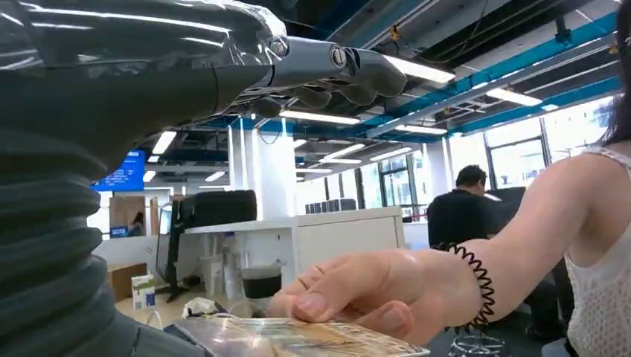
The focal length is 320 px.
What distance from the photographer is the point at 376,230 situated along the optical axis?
498 mm

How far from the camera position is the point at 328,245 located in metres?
0.451

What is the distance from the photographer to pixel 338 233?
1.513 feet

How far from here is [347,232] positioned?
18.53 inches
